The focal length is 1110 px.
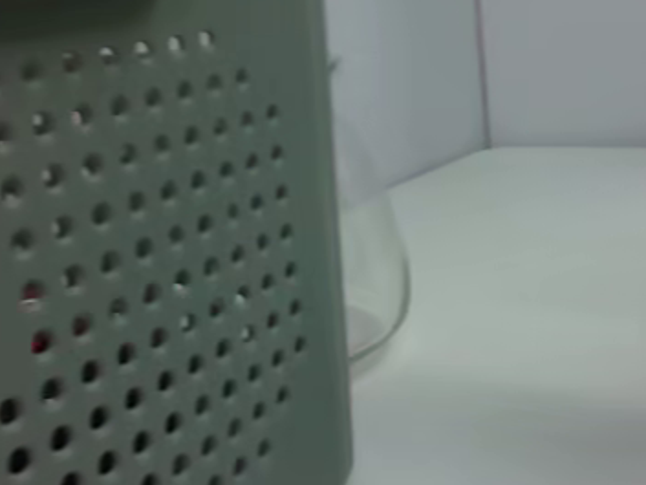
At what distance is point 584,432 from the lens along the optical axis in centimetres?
35.9

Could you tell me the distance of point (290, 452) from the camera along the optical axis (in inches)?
11.39

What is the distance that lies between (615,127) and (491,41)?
0.366ft

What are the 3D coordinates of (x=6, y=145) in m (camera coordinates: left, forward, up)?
(0.059, 0.209, 0.018)

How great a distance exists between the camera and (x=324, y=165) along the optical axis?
0.295 metres

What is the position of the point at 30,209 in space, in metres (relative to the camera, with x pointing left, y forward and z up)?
(0.056, 0.214, 0.006)

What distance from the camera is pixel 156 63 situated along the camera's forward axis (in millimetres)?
239

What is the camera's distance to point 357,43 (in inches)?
28.08

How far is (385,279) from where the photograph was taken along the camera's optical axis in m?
0.451

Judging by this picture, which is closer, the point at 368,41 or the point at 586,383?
the point at 586,383

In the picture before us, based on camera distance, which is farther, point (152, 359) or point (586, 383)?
point (586, 383)

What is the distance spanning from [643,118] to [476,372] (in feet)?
1.375

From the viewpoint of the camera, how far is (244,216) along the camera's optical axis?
0.267 m

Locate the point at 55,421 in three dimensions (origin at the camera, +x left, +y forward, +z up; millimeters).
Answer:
(53, 222, -36)

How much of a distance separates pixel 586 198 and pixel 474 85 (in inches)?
7.81

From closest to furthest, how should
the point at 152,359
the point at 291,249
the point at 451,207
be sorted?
the point at 152,359
the point at 291,249
the point at 451,207

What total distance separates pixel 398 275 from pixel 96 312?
0.238 metres

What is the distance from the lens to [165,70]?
0.793ft

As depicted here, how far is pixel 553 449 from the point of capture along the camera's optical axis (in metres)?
0.350

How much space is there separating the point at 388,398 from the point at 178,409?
165 mm

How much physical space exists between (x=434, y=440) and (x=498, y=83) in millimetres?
507

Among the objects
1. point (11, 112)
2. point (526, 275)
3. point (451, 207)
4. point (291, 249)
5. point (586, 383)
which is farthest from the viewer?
point (451, 207)

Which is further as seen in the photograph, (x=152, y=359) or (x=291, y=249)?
(x=291, y=249)
